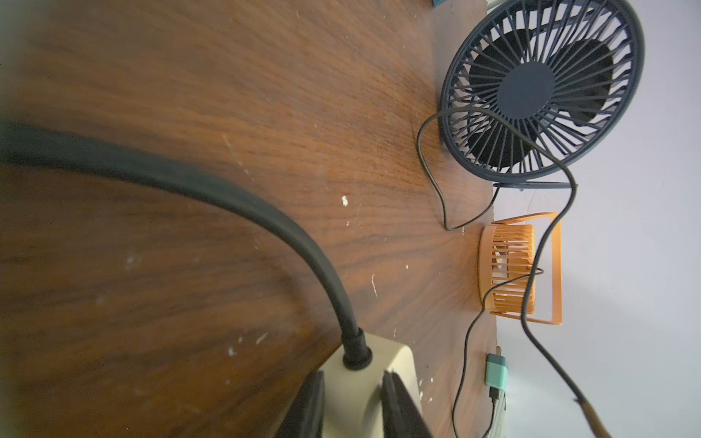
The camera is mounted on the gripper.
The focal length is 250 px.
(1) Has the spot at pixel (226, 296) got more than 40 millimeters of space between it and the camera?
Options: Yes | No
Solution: Yes
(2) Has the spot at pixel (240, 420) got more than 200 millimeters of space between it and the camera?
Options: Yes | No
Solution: No
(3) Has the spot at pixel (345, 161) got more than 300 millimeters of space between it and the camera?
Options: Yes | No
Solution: No
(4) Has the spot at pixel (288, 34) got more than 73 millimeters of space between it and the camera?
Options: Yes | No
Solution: Yes
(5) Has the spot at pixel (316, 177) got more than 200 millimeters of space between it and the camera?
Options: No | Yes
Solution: No
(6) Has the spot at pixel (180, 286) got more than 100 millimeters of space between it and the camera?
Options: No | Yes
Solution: No
